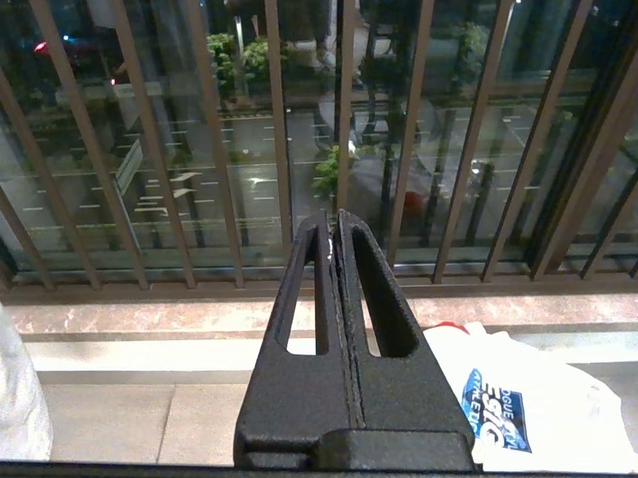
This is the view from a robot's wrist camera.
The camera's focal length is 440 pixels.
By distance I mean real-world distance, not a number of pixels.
the spot at pixel [604, 203]–the spot at pixel [229, 181] distance:
86 cm
camera depth of the spot at pixel [604, 203]:
106 cm
farther of the spot at pixel [410, 267] and the spot at pixel [11, 79]:
the spot at pixel [410, 267]
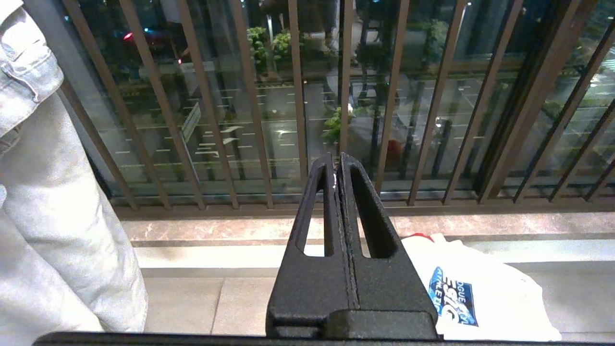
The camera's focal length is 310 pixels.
the spot at pixel [384, 136]–the spot at pixel [162, 229] distance:
87 cm
camera depth of the spot at pixel [162, 229]:
118 cm
farther of the spot at pixel [427, 225] and the spot at pixel [384, 136]:
the spot at pixel [427, 225]
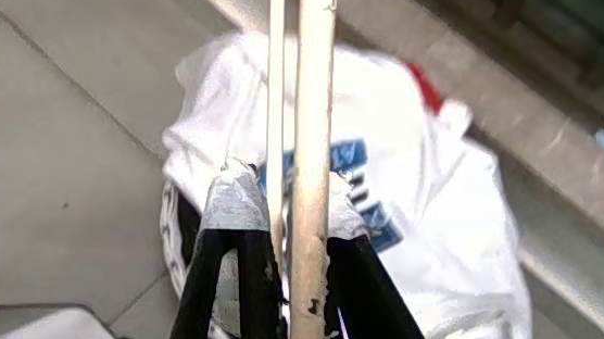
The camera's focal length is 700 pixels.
the spot at pixel [163, 314]–the spot at pixel [74, 192] distance:
25 cm
camera depth of the spot at pixel [74, 192]:
110 cm
farther of the spot at pixel [566, 290] and the spot at pixel [61, 10]:
the spot at pixel [61, 10]
